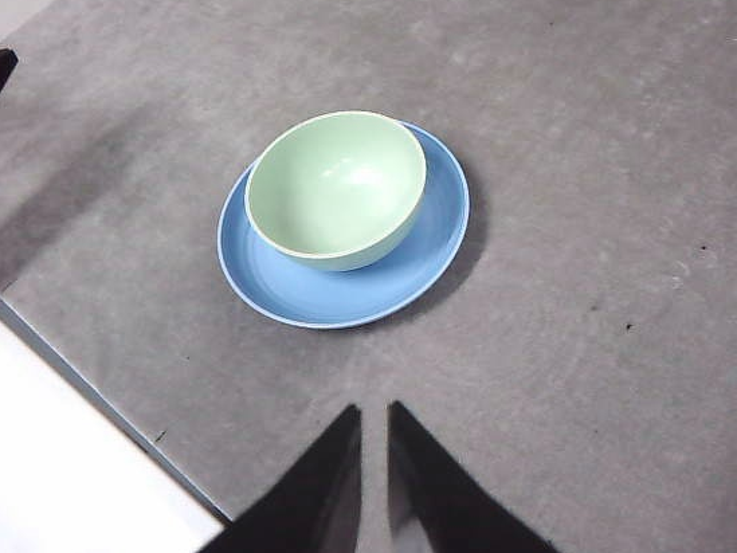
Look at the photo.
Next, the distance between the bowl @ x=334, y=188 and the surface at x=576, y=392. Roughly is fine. 241 mm
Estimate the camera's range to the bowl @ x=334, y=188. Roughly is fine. 493 mm
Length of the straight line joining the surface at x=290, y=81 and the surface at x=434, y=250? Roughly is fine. 256 mm
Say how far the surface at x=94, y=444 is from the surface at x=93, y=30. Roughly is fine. 502 mm
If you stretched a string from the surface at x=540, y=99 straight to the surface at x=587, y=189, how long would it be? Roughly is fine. 104 mm
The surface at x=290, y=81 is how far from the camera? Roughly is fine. 597 mm
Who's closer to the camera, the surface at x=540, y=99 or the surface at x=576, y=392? the surface at x=576, y=392
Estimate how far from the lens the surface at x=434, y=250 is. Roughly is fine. 455 mm
